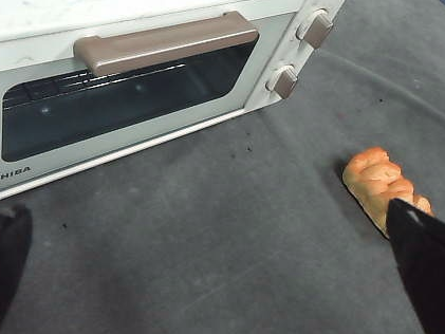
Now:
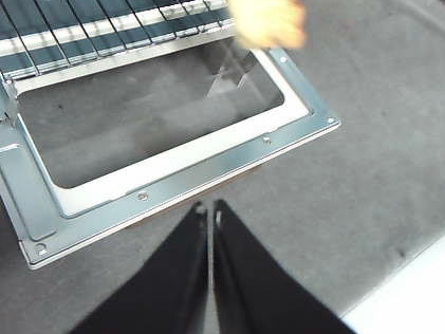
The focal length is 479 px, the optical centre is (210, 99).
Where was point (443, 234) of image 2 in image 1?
out of view
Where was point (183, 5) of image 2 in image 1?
[183, 113]
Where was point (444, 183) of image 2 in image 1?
out of view
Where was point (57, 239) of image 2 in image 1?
out of view
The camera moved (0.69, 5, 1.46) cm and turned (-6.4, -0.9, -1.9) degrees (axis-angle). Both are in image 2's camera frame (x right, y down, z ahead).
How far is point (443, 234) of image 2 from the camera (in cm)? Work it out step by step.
Match in image 1: out of view, so can't triangulate
Depth ≈ 46.5 cm
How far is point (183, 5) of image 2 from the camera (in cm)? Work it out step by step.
Match in image 1: (183, 113)
Lens distortion: small
Corrected for the turn = (183, 113) rotated by (6.4, 0.9, 1.9) degrees = (191, 59)
Parallax in y = 59 - 5 = 54 px
Pixels from centre = 59 - 99 = -40 px
Depth = (focal length · move down - pixels from centre · move ahead) / parallax = (479 · 5 - (-40) · 1.46) / 54 = (2395 - (-58.4)) / 54 = 2453.4 / 54 = 45.4 cm
